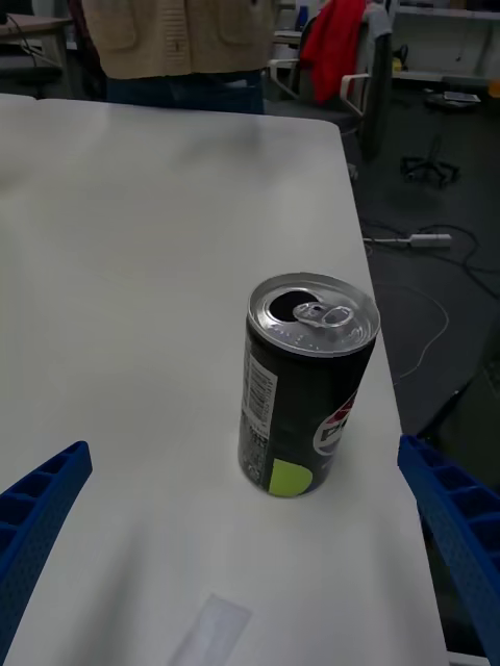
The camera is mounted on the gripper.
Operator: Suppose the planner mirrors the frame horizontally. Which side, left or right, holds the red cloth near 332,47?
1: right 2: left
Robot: 2
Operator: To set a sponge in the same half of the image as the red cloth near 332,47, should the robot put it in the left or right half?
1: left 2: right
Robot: 2
